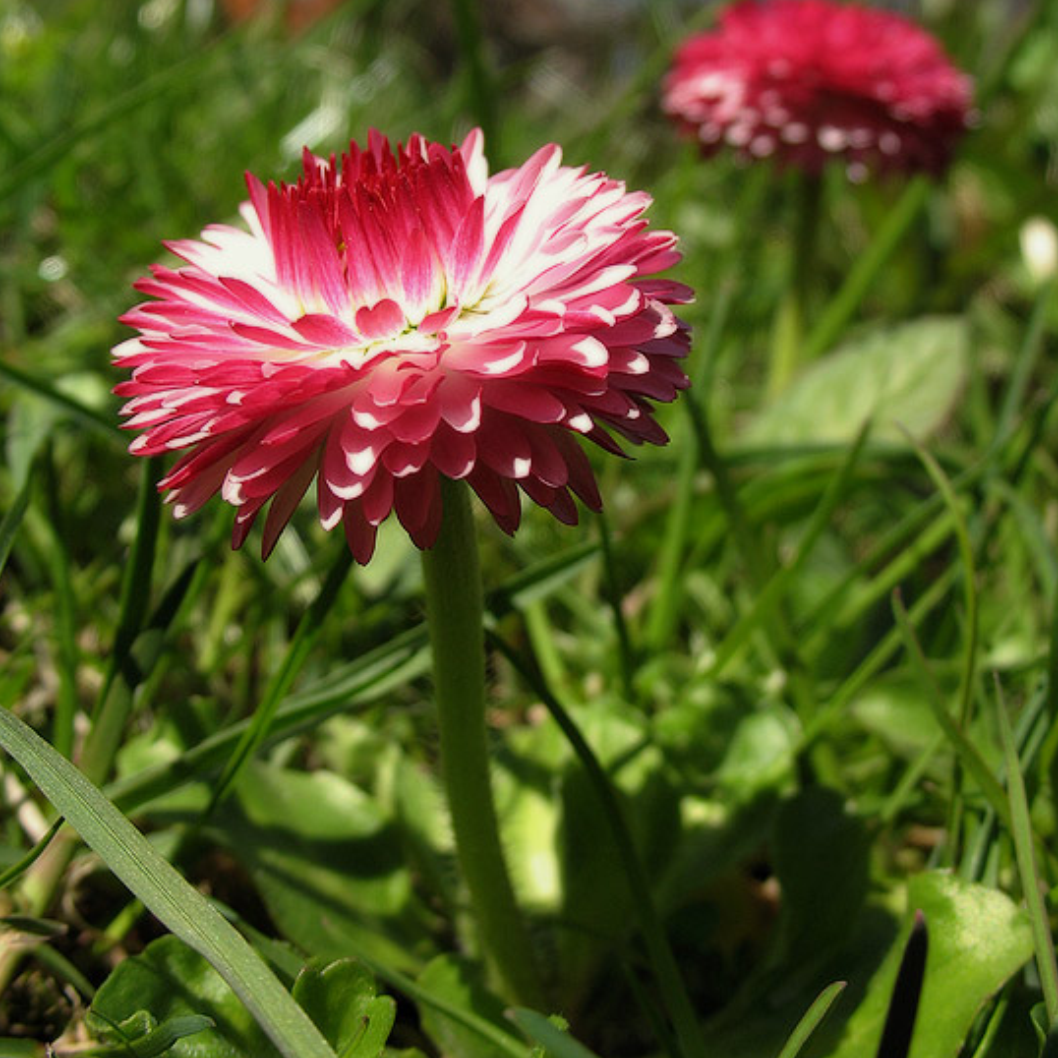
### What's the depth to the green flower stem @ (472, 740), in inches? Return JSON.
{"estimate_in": 5.1}

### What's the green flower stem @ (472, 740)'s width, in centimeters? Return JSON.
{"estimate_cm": 0.3}

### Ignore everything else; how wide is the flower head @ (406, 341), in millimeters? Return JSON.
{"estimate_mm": 40}

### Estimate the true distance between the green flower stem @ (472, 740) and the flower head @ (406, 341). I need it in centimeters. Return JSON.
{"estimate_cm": 3.2}

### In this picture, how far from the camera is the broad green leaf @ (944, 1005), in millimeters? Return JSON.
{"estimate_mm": 129}

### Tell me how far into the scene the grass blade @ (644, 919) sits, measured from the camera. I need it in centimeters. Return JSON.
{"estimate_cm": 13.3}

